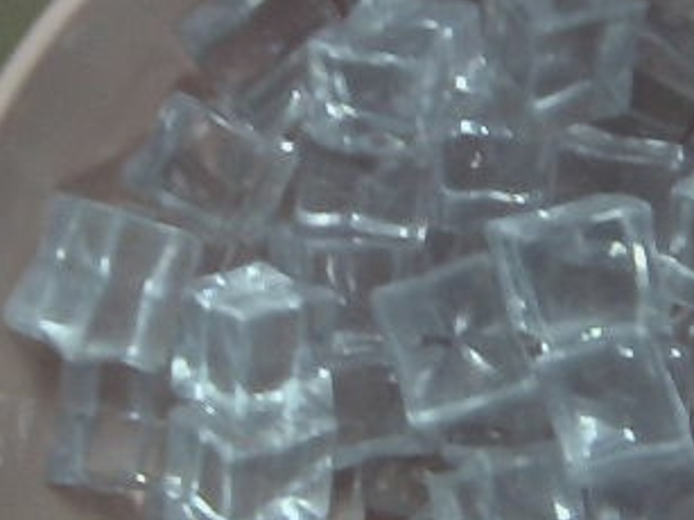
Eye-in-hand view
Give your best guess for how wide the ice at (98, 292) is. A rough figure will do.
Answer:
0.03 m.
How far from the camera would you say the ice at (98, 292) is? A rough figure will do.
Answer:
0.18 m.
